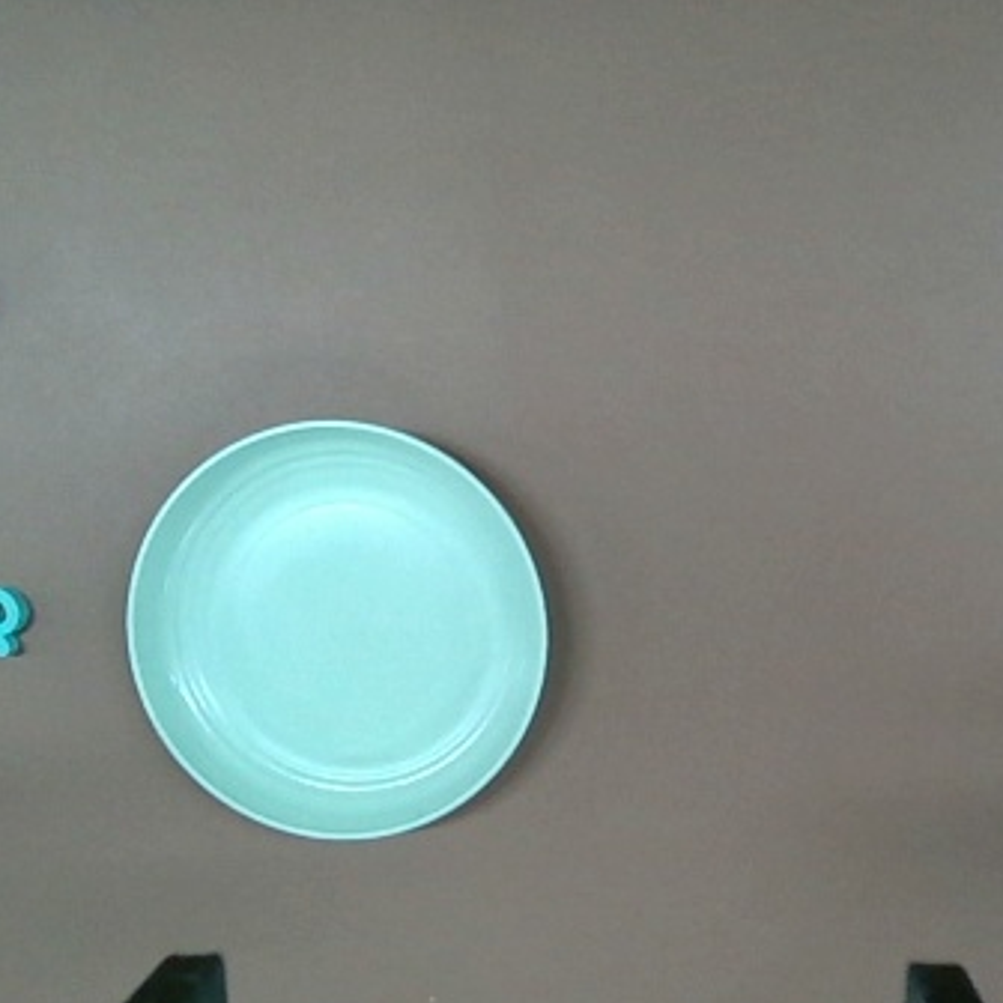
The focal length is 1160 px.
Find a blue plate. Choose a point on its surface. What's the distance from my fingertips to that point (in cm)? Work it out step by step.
Where the fingertips would meet: at (576, 989), depth ≈ 16.4 cm
Blue plate: at (335, 607), depth ≈ 55.1 cm
Ahead = object depth − fingertip depth = 55.1 − 16.4 = 38.7 cm
Right of the fingertips ≈ -14.0 cm
Down from the fingertips ≈ -4.1 cm
Total distance = √(ahead² + right² + down²) = √(38.7² + (-14.0)² + (-4.1)²) = 41.4 cm
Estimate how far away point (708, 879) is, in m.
0.565
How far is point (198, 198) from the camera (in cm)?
54.0
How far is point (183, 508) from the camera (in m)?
0.535
